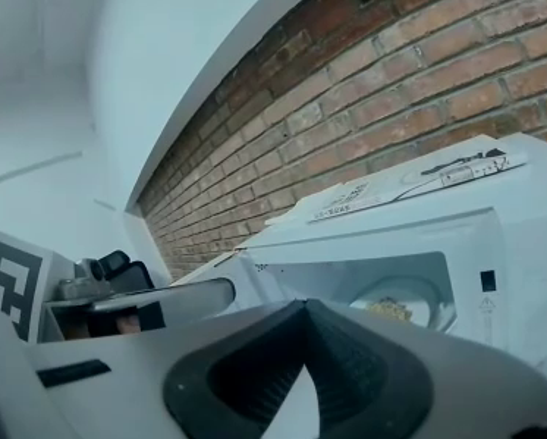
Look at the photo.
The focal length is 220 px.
The spot at pixel (402, 328) sits 2.9 inches from the camera.
The spot at pixel (493, 50) lies at a distance from the spot at pixel (321, 185) of about 18.6 inches.
The picture puts the spot at pixel (415, 141) at a depth of 14.1 inches.
The extra depth of the spot at pixel (382, 272) over the spot at pixel (493, 50) is 10.0 inches.
The distance from the spot at pixel (415, 141) to the spot at pixel (402, 328) is 16.3 inches.
The estimated depth of the spot at pixel (405, 37) from the camera is 11.2 inches.
